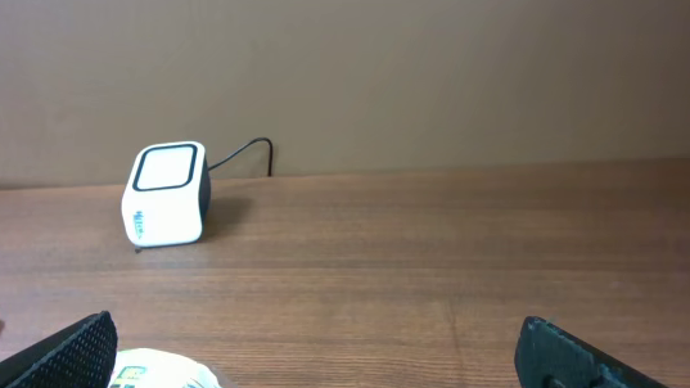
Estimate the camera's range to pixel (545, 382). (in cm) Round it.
9 centimeters
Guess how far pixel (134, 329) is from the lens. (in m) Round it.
0.36 meters
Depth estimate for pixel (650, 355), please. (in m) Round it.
0.32 meters
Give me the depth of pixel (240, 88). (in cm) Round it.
58 centimeters
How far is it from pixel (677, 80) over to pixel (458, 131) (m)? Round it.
0.28 meters
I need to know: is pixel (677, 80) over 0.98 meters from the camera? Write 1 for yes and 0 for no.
0
